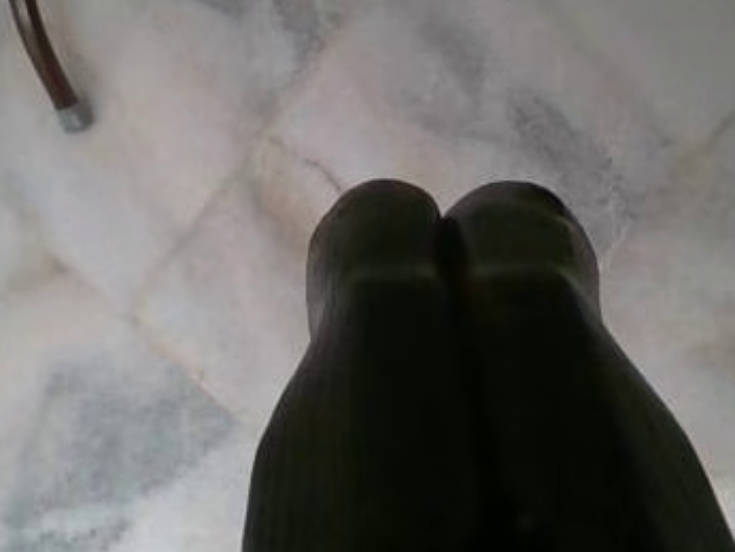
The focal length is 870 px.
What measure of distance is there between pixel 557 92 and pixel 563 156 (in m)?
0.05

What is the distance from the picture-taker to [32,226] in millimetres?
779

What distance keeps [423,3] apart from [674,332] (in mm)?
315

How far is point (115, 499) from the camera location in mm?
756

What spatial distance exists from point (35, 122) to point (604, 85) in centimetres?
49.6

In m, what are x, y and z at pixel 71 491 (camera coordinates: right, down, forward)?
(-0.252, 0.182, 0.768)

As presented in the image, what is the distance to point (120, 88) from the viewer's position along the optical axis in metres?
0.76

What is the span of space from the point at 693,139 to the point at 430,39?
0.701 ft

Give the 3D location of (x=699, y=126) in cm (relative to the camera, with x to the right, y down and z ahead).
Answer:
(24.1, -10.9, 62.2)

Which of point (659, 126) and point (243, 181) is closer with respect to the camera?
point (659, 126)

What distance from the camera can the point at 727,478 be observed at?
62.2 centimetres

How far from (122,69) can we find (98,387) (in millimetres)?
275

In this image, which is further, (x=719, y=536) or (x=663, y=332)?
(x=663, y=332)

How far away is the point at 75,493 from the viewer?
0.77m

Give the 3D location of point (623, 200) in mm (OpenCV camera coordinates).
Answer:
(188, -56, 638)

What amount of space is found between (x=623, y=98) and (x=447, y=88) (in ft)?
0.44

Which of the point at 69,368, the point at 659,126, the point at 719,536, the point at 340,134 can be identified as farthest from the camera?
the point at 69,368

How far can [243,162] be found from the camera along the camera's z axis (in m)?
0.72

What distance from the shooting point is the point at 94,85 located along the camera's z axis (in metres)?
0.76

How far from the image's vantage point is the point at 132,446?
29.56 inches

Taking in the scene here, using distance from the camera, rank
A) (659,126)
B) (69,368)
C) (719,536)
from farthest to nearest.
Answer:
(69,368) > (659,126) > (719,536)

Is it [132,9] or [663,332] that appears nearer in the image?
[663,332]

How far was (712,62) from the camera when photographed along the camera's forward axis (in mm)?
619
